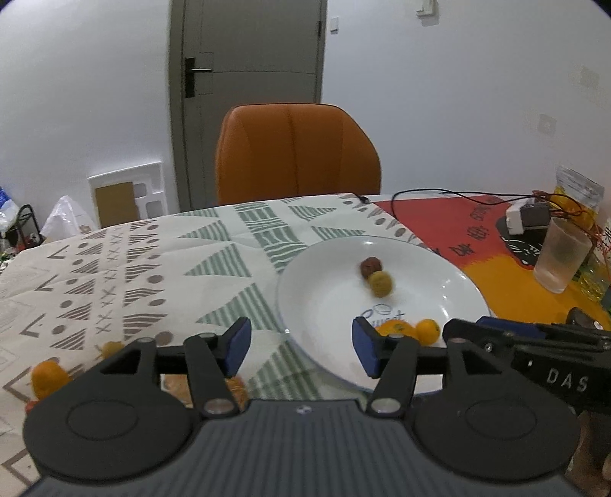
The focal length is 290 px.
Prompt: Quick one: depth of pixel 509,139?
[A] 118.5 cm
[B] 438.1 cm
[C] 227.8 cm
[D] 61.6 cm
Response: D

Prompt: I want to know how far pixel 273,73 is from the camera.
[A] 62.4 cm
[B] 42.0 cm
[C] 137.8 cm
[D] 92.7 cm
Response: C

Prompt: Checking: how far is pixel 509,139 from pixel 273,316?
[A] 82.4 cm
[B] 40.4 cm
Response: A

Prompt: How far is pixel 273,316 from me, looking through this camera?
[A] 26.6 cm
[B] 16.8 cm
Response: A

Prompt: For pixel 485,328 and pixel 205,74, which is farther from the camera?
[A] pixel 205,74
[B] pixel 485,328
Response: A

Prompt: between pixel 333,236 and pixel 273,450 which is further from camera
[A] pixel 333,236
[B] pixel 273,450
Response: A

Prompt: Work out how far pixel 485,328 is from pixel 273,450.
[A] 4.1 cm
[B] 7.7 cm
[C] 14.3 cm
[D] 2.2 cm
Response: C

